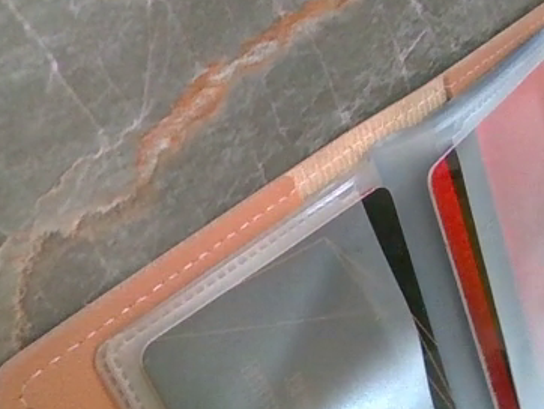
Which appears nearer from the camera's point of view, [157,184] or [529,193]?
[157,184]

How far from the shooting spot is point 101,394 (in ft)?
0.271

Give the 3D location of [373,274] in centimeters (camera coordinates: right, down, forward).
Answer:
(1.9, 1.3, 11.4)

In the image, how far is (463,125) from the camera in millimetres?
126

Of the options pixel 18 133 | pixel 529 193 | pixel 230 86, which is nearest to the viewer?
pixel 18 133

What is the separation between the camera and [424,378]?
125 millimetres

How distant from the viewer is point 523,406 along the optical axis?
0.148m

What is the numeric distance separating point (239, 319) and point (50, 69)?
4.7cm

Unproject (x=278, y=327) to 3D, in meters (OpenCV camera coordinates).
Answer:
(0.001, 0.021, 0.100)

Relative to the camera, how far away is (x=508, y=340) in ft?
0.462

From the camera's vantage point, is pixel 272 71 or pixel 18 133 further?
pixel 272 71

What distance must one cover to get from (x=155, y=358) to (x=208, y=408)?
0.52 inches

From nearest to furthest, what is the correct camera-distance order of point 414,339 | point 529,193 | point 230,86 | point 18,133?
point 18,133
point 230,86
point 414,339
point 529,193

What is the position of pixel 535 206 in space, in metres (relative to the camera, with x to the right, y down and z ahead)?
(0.063, 0.001, 0.145)

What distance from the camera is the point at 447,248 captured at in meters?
0.124

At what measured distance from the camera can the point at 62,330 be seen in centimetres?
8.0

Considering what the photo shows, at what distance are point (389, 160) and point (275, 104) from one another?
27 millimetres

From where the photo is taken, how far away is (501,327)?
13.9 centimetres

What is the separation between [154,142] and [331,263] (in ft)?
0.130

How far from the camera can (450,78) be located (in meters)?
0.131

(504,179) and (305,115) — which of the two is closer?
(305,115)

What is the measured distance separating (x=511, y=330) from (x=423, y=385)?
0.031 metres

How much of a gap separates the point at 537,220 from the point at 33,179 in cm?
11.7
